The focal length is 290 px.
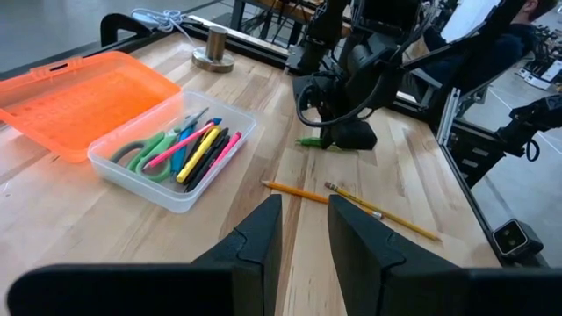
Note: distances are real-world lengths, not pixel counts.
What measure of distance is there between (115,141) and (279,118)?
0.30 m

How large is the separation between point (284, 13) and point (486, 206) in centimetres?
219.4

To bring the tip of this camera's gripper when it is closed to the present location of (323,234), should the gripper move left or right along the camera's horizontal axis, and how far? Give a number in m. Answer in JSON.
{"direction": "right", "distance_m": 0.042}

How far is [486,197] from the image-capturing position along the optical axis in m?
2.45

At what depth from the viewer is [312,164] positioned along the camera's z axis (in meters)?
0.47

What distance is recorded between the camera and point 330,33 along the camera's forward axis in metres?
0.68

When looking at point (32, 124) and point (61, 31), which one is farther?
point (61, 31)

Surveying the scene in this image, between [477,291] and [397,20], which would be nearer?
[477,291]

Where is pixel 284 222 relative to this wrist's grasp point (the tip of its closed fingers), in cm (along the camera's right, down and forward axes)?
(-0.8, 5.9, 25.0)

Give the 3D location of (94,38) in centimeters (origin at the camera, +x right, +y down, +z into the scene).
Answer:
(-162.5, -105.6, 242.7)

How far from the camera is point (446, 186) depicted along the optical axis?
1.803ft

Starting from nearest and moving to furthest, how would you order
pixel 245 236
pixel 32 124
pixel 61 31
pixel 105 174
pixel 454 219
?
1. pixel 245 236
2. pixel 105 174
3. pixel 32 124
4. pixel 454 219
5. pixel 61 31

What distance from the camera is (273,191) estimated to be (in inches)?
15.58

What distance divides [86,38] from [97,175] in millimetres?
2726

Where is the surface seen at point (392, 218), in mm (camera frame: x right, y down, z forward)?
(163, 86, 423)

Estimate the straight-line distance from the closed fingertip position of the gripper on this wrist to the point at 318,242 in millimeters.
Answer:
256

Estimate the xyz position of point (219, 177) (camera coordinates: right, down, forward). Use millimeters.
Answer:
(-85, 23, 386)

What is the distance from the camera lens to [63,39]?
224.0cm

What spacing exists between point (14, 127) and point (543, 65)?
5892 millimetres

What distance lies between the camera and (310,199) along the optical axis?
405mm

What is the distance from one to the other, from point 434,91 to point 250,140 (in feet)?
1.86

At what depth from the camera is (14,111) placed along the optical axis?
0.34m

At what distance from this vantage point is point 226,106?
46.8 centimetres

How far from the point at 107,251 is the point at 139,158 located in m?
0.12

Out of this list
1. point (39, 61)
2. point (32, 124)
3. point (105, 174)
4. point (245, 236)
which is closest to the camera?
point (245, 236)

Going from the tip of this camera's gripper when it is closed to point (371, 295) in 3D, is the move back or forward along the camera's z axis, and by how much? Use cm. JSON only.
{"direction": "back", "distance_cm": 4.2}

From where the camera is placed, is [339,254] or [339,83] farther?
[339,83]
